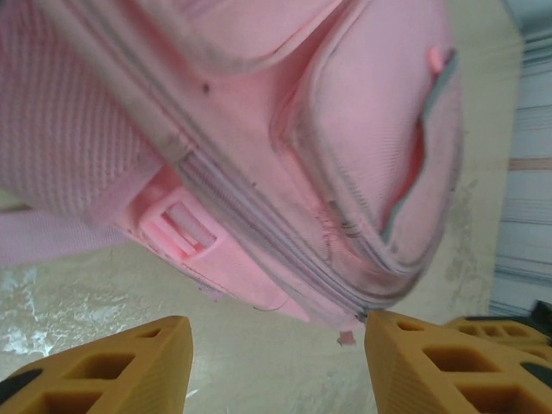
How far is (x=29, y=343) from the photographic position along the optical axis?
6.67 inches

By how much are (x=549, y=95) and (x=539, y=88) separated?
0.082 ft

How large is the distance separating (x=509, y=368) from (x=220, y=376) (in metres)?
0.222

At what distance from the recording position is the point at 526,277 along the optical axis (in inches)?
25.28

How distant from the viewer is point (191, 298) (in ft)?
0.743

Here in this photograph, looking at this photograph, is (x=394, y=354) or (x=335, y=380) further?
(x=335, y=380)

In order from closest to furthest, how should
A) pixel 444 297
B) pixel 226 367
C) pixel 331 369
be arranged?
pixel 226 367, pixel 331 369, pixel 444 297

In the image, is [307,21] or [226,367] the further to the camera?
[226,367]

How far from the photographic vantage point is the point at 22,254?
165mm

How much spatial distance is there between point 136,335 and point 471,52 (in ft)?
1.936

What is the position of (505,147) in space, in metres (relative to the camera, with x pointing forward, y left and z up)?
(0.631, -0.439, 0.111)

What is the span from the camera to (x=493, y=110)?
575 mm

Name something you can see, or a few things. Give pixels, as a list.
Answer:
- backpack [260, 129]

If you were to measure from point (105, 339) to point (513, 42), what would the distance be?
0.797 m

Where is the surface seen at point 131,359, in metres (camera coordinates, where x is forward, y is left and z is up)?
(0.070, 0.030, -0.032)

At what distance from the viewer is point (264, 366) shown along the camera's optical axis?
272 millimetres

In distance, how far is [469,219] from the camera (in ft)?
1.761

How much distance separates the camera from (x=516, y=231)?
66.5cm
